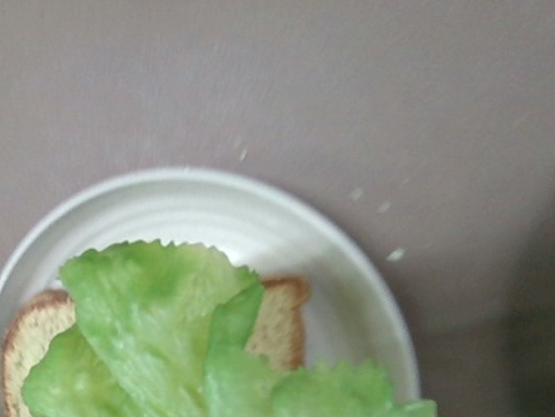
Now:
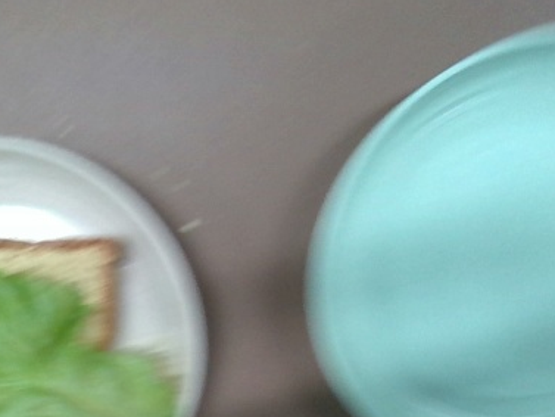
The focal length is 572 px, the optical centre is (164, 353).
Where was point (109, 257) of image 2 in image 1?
[297, 298]
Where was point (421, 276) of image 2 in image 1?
out of view
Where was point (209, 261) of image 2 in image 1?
[418, 295]
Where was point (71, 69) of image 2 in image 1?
[247, 86]
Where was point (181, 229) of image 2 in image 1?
[383, 259]
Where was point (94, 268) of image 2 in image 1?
[281, 313]
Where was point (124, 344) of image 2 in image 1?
hidden
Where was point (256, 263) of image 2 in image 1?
[481, 295]
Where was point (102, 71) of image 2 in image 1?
[283, 83]
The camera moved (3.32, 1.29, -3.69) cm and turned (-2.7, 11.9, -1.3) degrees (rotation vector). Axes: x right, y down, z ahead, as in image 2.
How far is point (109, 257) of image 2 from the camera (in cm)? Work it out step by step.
Same point in image 1: (297, 298)
Lens distortion: small
With the camera's turn undone = (297, 298) rotated by (2.7, -11.9, 1.3) degrees = (178, 274)
Parallax in x = 178 - 109 = 69 px
Pixels from centre = 178 - 164 = 14 px
Depth = (focal length · move right - pixels from centre · move ahead) / parallax = (572 · 3.32 - 14 · (-3.69)) / 69 = (1899.04 - (-51.66)) / 69 = 1950.7 / 69 = 28.3 cm
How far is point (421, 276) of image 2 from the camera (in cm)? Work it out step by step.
Same point in image 1: out of view, so can't triangulate
Depth ≈ 27.4 cm
